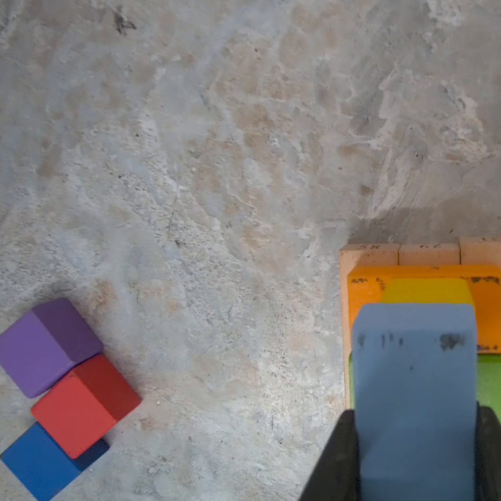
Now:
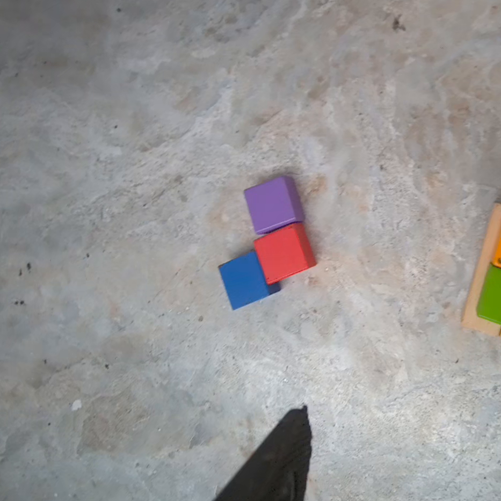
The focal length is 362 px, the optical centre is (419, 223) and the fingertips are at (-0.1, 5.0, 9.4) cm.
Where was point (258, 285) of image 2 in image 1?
[62, 465]
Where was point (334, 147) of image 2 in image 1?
[103, 237]
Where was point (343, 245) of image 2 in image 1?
[167, 365]
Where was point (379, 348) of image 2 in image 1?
[263, 479]
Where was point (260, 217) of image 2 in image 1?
[23, 376]
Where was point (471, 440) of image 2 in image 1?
out of view
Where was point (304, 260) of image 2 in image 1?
[108, 411]
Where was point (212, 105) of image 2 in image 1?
out of view
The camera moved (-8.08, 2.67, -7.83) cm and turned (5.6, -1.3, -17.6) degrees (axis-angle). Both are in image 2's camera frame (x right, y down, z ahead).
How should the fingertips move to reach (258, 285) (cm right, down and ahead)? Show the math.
Match in image 1: (62, 465)
Lens distortion: small
With the camera's turn undone = (62, 465) rotated by (-5.6, 1.3, 17.6) degrees = (-5, 386)
Disparity in x = -5 - 258 = -263 px
Pixels from centre = -5 - 419 = -424 px
Depth = (focal length · move right - pixels from centre · move ahead) / disparity = (362 · (-8.08) - (-424) · (-7.83)) / (-263) = (-2924.96 - 3319.92) / (-263) = -6244.88 / (-263) = 23.7 cm
Right of the camera ≈ -10.5 cm
Down from the camera ≈ 3.7 cm
From the fingertips = (right, down, depth) - fingertips = (-10.5, 3.7, 23.7) - (-0.1, 5.0, 9.4) = (-10.4, -1.3, 14.3) cm
Between the fingers? no
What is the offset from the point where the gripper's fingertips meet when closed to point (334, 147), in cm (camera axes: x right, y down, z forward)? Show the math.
Match in image 1: (103, 237)
Lens distortion: small
With the camera's turn undone = (103, 237) rotated by (-5.6, 1.3, 17.6) degrees = (123, 178)
Disparity in x = 123 - 334 = -211 px
Pixels from centre = 123 - 419 = -296 px
Depth = (focal length · move right - pixels from centre · move ahead) / disparity = (362 · (-8.08) - (-296) · (-7.83)) / (-211) = (-2924.96 - 2317.68) / (-211) = -5242.64 / (-211) = 24.8 cm
Right of the camera ≈ -5.9 cm
Down from the camera ≈ -4.9 cm
From the fingertips = (right, down, depth) - fingertips = (-5.9, -4.9, 24.8) - (-0.1, 5.0, 9.4) = (-5.8, -9.9, 15.4) cm
Between the fingers? no
